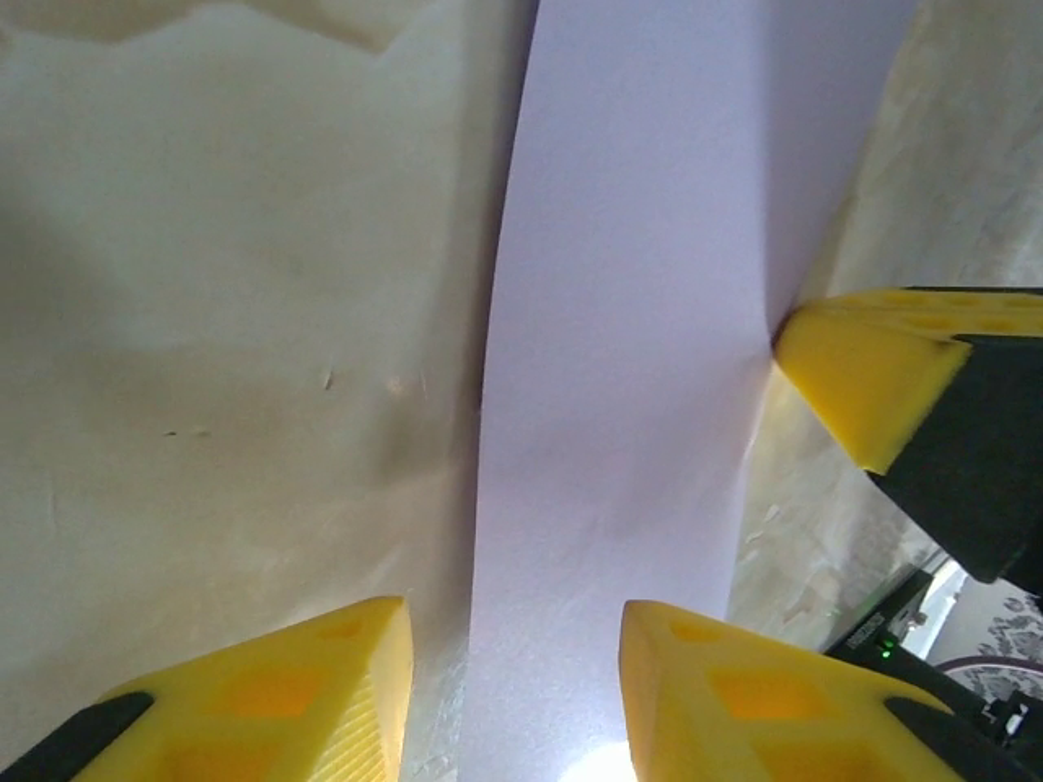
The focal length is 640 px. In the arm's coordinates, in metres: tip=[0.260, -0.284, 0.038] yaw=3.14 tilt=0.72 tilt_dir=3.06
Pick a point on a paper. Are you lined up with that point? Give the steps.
Paper: at (693, 131)
Spot straight below the gripper: (424, 546)
Gap right in the image ≈ 0.058 m
Gap up in the image ≈ 0.062 m
Image right, in the arm's axes = (cos(yaw), sin(yaw)) = (cos(3.14), sin(3.14)) = (-1.000, 0.002)
Image up, in the arm's axes = (-sin(yaw), cos(yaw)) = (-0.002, -1.000)
Move = gap right × image right + gap up × image up = 0.058 × (-1.000, 0.002) + 0.062 × (-0.002, -1.000) = (-0.058, -0.062) m
Target = tip + move = (0.260, -0.284) + (-0.058, -0.062) = (0.202, -0.346) m
Distance to move = √((-0.058)² + (-0.062)²) = 0.085 m
Lined up (within 0.02 m)? 0.085 ≥ 0.02, so no
